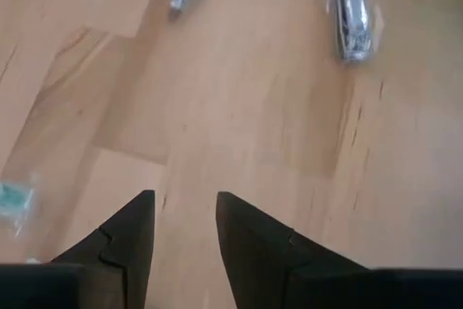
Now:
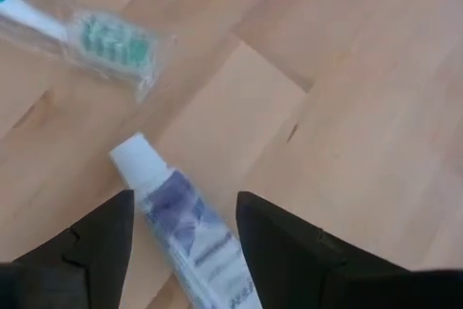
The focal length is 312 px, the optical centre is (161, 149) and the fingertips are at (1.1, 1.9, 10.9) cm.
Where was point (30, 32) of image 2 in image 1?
out of view
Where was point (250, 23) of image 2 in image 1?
[102, 133]
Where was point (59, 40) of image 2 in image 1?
out of view
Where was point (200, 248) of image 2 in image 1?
out of view
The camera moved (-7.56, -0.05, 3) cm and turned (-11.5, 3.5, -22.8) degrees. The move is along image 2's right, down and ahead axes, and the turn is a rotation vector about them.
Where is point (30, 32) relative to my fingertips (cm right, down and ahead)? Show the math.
Same point in image 1: out of view, so can't triangulate
Estimated depth ≈ 13.2 cm
Right of the camera = (x - centre x) * depth / focal length = (30 - 161) * 13.2 / 312 = -5.5 cm
Down from the camera = (y - centre y) * depth / focal length = (32 - 149) * 13.2 / 312 = -4.9 cm
From the fingertips = (right, down, depth) - fingertips = (-5.5, -4.9, 13.2) - (1.1, 1.9, 10.9) = (-6.6, -6.8, 2.3) cm
Would the fingertips close on that exact spot? no
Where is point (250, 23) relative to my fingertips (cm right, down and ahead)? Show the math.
Same point in image 1: (102, 133)
Lens distortion: small
Without the rotation = (102, 133) rotated by (11.5, -3.5, 22.8) degrees = (104, 43)
Shift in x = 104 - 250 = -146 px
Pixels from centre = 104 - 161 = -57 px
Depth = (focal length * move right - pixels from centre * move ahead) / shift = (312 * (-7.56) - (-57) * 3) / (-146) = (-2358.72 - (-171)) / (-146) = -2187.72 / (-146) = 15.0 cm
Right of the camera = (x - centre x) * depth / focal length = (250 - 161) * 15.0 / 312 = 4.3 cm
Down from the camera = (y - centre y) * depth / focal length = (23 - 149) * 15.0 / 312 = -6.1 cm
From the fingertips = (right, down, depth) - fingertips = (4.3, -6.1, 15.0) - (1.1, 1.9, 10.9) = (3.2, -8.0, 4.1) cm
Would the fingertips close on that exact spot? no
